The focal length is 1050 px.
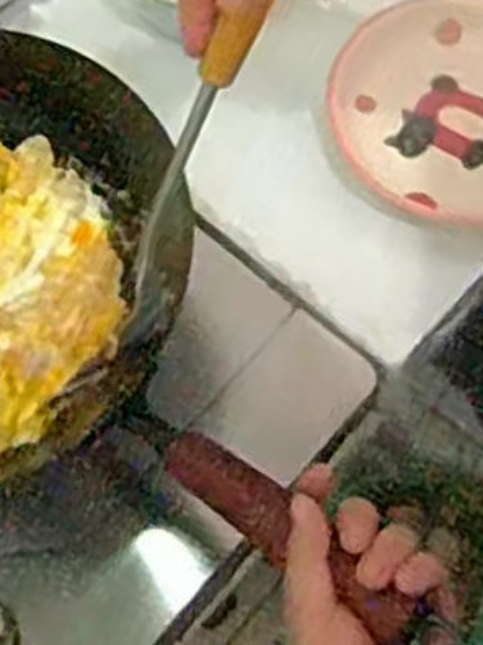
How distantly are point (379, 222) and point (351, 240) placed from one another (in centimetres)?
2.7

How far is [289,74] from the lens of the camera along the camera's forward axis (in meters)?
0.847

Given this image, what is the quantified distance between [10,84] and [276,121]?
22.2 centimetres

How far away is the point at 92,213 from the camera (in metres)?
0.722

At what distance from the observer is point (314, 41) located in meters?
0.858

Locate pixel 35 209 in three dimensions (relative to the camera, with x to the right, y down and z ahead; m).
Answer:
(-0.144, -0.079, 0.724)

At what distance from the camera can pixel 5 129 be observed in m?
0.746

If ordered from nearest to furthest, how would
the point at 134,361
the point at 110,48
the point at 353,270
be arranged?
the point at 134,361 < the point at 353,270 < the point at 110,48

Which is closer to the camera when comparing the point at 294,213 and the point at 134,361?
the point at 134,361

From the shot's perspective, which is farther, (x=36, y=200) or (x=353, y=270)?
(x=353, y=270)

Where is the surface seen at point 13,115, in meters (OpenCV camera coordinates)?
(-0.163, -0.148, 0.738)

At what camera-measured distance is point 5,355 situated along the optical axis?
26.98 inches

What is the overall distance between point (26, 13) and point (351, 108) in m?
0.296

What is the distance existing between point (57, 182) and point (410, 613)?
15.04 inches

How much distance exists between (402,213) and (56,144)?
0.862 ft

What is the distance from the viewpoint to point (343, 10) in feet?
2.830

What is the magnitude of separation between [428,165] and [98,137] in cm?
26.1

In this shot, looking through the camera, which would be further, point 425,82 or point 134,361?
point 425,82

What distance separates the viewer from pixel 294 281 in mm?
788

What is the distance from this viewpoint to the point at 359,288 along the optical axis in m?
0.795

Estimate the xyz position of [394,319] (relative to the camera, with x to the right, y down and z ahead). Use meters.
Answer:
(0.112, -0.003, 0.783)

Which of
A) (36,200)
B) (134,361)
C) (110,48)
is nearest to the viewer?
(134,361)

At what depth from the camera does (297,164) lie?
82.9 centimetres
